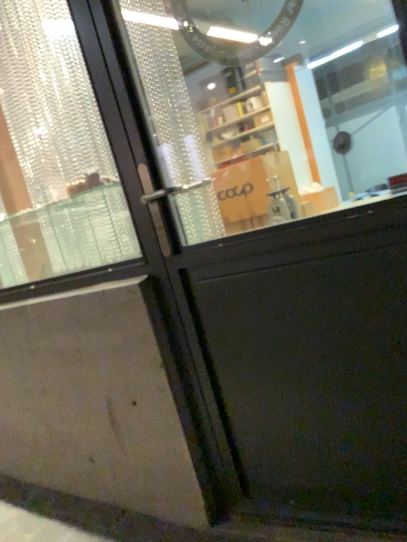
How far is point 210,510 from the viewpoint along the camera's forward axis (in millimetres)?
1733

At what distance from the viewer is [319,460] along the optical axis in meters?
1.50

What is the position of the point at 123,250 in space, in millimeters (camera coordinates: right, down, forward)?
(-334, -84, 2240)

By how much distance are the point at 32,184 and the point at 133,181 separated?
4.11 feet

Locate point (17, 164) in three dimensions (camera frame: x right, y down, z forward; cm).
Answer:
(-89, -51, 254)

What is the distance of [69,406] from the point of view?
194cm

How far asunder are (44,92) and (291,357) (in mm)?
1733

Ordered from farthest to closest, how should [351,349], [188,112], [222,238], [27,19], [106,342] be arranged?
[27,19] → [188,112] → [106,342] → [222,238] → [351,349]

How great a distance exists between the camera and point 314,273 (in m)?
1.37

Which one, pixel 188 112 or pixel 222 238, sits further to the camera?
pixel 188 112

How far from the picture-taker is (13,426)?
7.11 feet

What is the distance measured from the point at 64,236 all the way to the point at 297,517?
5.03 feet

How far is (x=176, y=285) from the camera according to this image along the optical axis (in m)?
1.61

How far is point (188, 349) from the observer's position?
1.64m

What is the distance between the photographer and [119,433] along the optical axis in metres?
1.84

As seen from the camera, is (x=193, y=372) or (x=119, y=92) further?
(x=193, y=372)

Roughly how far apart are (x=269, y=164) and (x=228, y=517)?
2.56 meters

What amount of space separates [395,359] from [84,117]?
1780 mm

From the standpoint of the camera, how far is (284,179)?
382 centimetres

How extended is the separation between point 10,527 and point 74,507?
22 centimetres

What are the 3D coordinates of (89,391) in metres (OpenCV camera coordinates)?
(-0.40, 0.42, 1.86)

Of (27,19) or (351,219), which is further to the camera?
(27,19)

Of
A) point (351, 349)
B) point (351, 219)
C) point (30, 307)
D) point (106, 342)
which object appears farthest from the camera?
point (30, 307)
